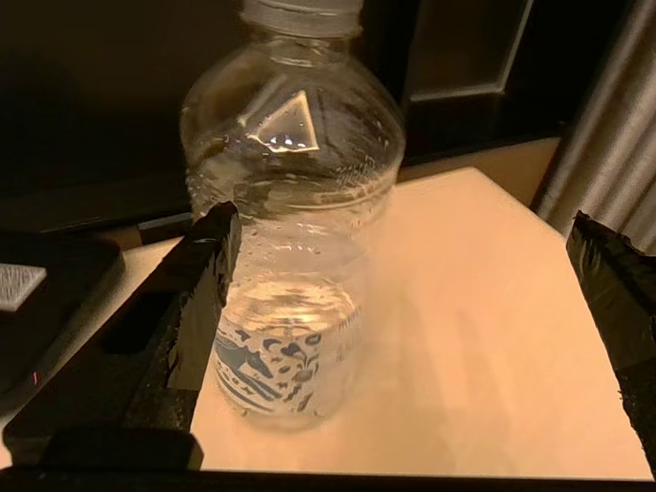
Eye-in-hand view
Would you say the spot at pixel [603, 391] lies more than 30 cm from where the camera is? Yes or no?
No

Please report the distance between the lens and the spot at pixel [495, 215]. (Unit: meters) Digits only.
0.356

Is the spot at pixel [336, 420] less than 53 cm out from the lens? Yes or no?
Yes

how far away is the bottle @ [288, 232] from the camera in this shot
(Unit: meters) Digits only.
0.129

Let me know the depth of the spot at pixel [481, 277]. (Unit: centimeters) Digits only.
29.7

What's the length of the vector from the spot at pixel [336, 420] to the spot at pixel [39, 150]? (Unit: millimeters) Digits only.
319

